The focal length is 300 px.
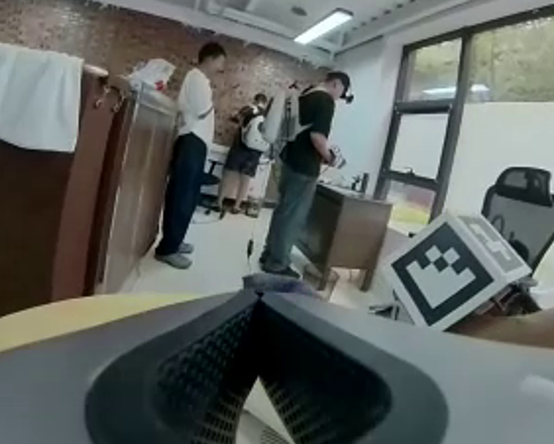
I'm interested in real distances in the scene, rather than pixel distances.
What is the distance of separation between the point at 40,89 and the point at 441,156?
3.14 m

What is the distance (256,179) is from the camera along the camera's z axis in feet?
12.35

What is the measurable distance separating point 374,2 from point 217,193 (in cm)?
303.3

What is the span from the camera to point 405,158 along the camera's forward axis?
3.23 meters

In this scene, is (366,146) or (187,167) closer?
(187,167)

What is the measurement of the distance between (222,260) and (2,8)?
4650 millimetres

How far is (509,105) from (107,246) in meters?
3.08

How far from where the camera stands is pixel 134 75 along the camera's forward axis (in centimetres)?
91.7

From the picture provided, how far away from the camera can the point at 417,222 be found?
9.814 ft

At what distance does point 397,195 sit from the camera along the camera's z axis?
3.32m

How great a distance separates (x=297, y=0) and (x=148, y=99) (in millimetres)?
3138

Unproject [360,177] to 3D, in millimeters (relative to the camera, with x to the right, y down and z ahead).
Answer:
(738, -372, 2550)

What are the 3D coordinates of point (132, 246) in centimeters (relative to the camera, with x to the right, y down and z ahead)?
(-67.6, 13.7, 132.3)

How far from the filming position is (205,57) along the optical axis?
69.33 inches

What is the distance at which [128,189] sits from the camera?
1061mm

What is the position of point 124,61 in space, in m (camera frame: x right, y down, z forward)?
(-2.065, -2.097, 3.260)

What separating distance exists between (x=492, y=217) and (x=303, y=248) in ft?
4.70

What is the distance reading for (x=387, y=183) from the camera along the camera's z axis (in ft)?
11.38

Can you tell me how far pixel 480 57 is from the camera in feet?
7.67

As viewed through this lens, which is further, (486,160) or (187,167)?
(486,160)

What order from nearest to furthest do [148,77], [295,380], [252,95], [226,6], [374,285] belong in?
[295,380]
[148,77]
[374,285]
[226,6]
[252,95]

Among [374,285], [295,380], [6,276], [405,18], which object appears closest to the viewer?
[295,380]

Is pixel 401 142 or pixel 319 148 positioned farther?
pixel 401 142
